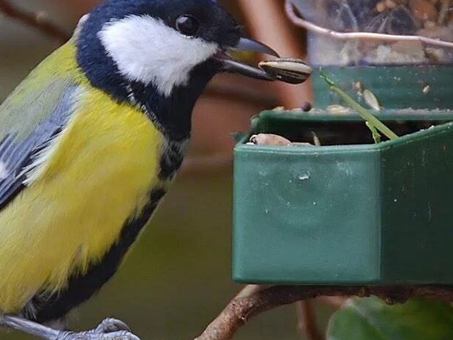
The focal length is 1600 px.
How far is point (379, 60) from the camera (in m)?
0.331
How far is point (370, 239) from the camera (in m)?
0.300
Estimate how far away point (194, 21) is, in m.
0.360
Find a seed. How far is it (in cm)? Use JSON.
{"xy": [287, 70], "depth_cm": 33.6}
